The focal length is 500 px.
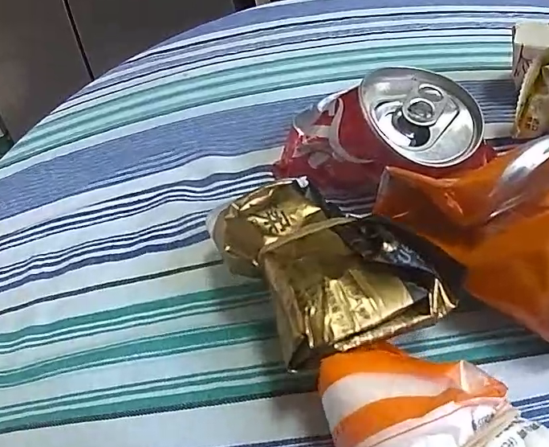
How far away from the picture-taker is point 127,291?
0.191 metres

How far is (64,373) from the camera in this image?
16.8cm

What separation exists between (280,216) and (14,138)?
4.910 ft

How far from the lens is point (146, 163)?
25.8 cm

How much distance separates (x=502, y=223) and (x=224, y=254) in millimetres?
85

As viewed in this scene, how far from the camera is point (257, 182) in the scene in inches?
8.78

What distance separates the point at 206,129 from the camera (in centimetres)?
27.1

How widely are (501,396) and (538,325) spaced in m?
0.034

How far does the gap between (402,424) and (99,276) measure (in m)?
0.151

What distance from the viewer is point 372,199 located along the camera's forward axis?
6.94 inches

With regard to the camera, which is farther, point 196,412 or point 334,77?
point 334,77

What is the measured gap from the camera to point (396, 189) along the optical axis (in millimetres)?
153

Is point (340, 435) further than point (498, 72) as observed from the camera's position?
No

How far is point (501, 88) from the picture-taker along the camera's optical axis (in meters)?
0.253

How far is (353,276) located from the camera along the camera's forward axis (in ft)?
0.397

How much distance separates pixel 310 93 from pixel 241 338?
16.5cm

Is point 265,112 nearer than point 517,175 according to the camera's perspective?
No

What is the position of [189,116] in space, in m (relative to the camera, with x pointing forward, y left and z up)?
(0.288, 0.053, 0.064)

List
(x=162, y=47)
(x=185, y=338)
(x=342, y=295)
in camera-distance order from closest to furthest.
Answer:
(x=342, y=295) < (x=185, y=338) < (x=162, y=47)

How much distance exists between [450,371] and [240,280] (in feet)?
0.318

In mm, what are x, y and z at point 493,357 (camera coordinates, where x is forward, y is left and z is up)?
(133, -66, -40)

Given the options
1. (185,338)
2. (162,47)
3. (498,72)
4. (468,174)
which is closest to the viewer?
(468,174)

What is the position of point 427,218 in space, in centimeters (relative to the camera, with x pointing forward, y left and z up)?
(14.6, -4.7, 0.2)
